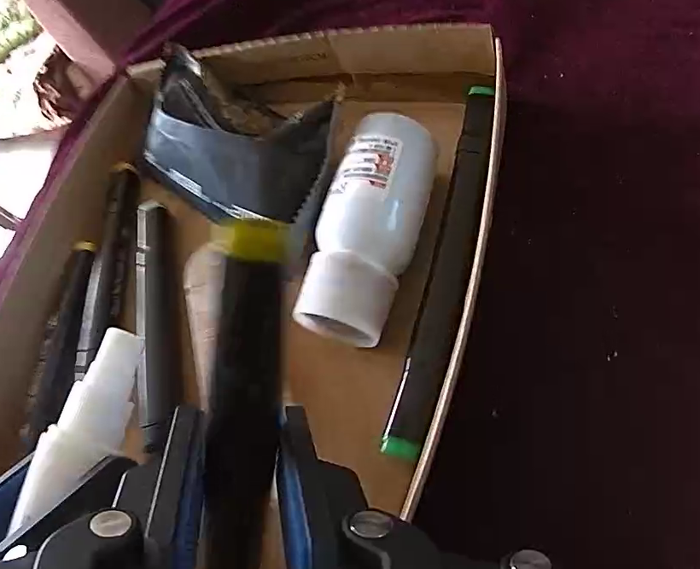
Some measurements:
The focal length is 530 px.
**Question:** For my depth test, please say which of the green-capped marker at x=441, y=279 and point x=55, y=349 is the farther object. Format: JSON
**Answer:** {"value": "point x=55, y=349"}

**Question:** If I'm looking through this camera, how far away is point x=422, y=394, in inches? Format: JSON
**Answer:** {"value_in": 6}

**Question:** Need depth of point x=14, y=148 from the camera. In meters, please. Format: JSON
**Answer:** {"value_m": 1.92}

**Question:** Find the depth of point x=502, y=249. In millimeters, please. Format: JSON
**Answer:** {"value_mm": 181}

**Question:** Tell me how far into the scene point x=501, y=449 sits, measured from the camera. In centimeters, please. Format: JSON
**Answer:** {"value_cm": 15}

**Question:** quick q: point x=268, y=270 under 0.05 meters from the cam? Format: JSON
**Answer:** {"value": false}

